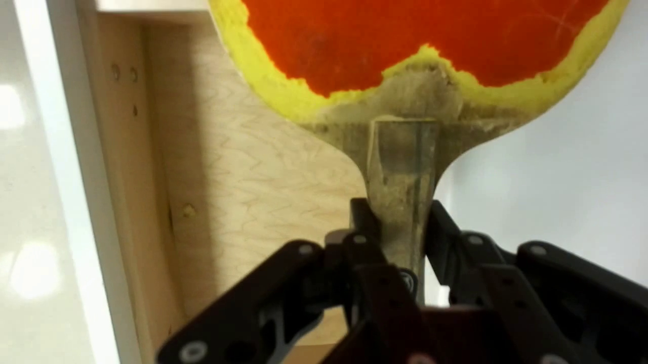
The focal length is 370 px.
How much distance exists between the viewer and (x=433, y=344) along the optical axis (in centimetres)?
7.4

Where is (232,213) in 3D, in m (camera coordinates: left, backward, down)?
(0.102, -0.403, 0.032)

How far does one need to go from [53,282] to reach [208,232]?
0.179m

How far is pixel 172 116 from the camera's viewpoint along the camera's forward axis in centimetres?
36.7

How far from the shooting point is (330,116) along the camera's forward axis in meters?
0.138

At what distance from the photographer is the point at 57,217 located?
387mm

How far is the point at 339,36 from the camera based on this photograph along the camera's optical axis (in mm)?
125

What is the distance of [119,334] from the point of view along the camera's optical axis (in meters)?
0.302

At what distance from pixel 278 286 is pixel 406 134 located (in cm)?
7.4

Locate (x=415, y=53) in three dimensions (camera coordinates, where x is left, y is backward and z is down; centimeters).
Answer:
(-3.1, -12.8, -4.5)

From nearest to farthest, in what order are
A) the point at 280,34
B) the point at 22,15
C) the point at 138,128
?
the point at 280,34 < the point at 22,15 < the point at 138,128

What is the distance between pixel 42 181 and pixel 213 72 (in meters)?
0.207

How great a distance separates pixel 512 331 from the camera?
0.078 metres

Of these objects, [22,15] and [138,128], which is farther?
[138,128]

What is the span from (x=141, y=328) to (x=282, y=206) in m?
0.174

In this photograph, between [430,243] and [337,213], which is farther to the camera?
[337,213]

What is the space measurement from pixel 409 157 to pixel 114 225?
256 millimetres

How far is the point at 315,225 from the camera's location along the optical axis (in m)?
0.416

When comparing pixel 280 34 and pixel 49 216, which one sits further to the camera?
pixel 49 216

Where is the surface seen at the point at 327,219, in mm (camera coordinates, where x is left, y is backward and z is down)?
(-1, -415, 40)

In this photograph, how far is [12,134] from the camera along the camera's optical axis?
358mm

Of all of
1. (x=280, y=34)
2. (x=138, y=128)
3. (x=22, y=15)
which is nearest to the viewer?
(x=280, y=34)

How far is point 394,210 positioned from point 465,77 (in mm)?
56
